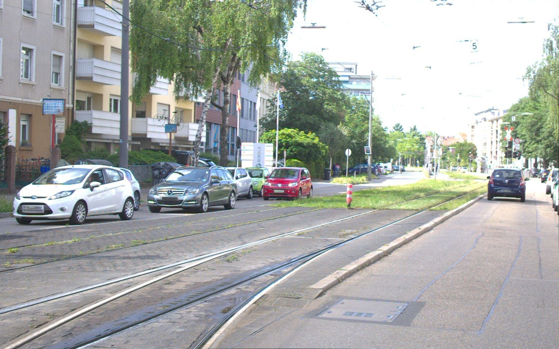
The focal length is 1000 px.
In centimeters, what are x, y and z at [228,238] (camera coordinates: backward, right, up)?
(-1886, -93, -127)

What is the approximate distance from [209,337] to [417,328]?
7.31 feet

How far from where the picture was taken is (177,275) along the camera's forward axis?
42.4 feet

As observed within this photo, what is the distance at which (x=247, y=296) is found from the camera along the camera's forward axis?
1117cm

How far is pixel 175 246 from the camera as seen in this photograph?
56.1 feet

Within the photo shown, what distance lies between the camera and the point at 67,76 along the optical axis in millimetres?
52927

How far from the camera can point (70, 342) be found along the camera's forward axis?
819 cm

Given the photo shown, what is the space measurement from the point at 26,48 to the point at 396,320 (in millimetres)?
41049

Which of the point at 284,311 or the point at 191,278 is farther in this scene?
the point at 191,278

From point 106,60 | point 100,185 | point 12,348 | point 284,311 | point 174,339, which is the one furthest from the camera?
point 106,60

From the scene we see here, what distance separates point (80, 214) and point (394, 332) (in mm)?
15510

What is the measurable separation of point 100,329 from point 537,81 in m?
53.6

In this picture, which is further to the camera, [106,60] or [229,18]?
[106,60]

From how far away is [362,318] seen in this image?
1010cm

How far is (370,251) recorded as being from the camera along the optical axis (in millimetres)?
16603

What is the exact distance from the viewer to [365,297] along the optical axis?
452 inches

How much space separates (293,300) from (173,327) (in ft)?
7.69

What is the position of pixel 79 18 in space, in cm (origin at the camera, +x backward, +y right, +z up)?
(-5358, -1062, 815)

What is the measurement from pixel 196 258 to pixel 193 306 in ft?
16.3

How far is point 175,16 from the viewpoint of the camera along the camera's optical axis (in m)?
42.4

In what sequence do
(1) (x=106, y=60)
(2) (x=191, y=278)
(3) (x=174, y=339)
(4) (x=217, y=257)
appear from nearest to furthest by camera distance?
(3) (x=174, y=339) < (2) (x=191, y=278) < (4) (x=217, y=257) < (1) (x=106, y=60)

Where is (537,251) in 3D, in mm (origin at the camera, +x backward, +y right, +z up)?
(-18717, 4867, -1500)

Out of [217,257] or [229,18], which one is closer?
[217,257]
